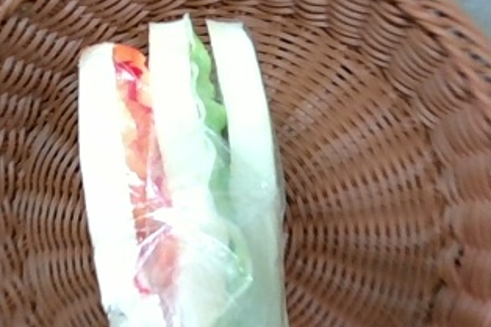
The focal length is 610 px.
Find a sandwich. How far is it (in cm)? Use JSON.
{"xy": [186, 244], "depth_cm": 13.5}
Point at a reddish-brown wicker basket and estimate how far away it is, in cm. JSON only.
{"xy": [399, 136], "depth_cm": 29.0}
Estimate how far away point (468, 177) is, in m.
0.270
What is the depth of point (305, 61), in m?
0.294
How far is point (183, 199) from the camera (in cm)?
13.9
